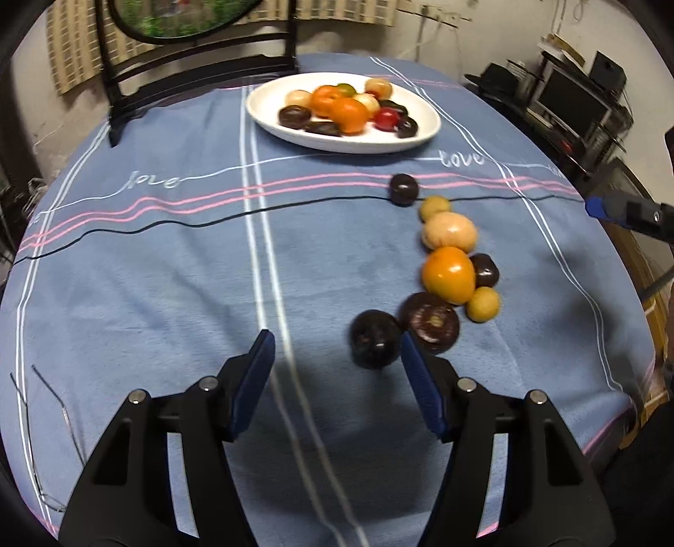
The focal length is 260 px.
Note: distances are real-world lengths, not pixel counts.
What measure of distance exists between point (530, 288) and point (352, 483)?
0.710ft

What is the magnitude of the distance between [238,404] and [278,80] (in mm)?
421

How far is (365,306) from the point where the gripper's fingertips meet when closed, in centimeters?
4.9

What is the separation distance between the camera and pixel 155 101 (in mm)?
317

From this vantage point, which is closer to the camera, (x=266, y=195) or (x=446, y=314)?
(x=446, y=314)

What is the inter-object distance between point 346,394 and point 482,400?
9.2 centimetres

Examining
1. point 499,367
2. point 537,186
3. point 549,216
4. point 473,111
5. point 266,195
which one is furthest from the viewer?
point 473,111

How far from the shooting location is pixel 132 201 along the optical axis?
19.9 centimetres

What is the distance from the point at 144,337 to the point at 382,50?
1.291 m

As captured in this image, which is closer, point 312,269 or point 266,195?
point 312,269

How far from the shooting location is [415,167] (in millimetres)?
263

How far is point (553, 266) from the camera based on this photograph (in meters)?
0.209

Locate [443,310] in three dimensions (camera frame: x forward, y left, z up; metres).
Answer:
(0.155, -0.069, -0.028)

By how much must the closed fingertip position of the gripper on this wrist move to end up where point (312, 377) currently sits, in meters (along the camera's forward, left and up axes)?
(0.014, 0.014, -0.031)

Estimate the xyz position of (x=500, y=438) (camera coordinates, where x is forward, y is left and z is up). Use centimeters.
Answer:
(11.9, -11.0, -11.6)

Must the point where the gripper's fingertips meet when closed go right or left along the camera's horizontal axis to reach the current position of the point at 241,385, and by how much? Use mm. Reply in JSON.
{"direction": "left", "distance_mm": 31}

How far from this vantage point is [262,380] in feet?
0.306

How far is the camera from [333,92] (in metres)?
0.273

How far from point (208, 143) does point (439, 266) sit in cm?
28.5

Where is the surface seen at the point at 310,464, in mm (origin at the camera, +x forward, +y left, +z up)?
(111, 15, -109)

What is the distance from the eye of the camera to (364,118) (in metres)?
0.262

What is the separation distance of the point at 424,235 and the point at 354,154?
0.134 m

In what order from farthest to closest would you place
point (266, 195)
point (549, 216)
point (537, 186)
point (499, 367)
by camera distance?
point (537, 186) > point (549, 216) > point (266, 195) > point (499, 367)

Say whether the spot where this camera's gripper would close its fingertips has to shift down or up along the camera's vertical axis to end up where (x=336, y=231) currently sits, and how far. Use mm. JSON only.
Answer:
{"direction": "up", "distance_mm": 63}

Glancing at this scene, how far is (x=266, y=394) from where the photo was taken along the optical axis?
0.134 metres

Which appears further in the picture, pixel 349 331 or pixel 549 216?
pixel 549 216

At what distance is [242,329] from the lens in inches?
6.12
